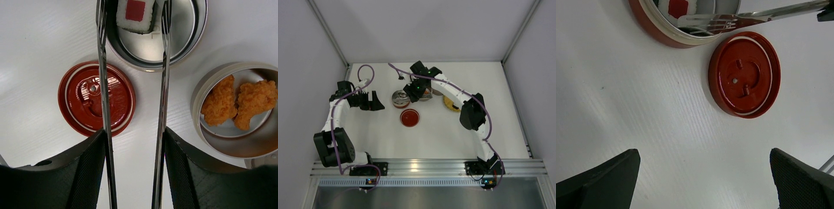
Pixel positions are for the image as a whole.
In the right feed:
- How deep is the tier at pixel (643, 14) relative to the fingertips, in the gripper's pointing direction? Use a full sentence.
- To be level with the tier at pixel (643, 14), the gripper must still advance 141 mm.
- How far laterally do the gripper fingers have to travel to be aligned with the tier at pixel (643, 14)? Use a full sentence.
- The left/right gap between the gripper fingers and the tier at pixel (643, 14) measures 59 mm to the left.
